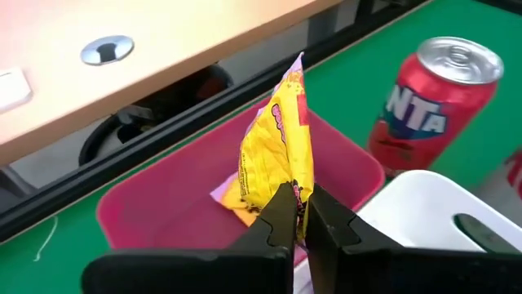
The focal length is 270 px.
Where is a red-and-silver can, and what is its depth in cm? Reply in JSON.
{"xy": [450, 73], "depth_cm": 17.5}
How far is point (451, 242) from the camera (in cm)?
18.7
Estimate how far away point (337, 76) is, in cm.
37.1
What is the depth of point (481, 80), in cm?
17.1
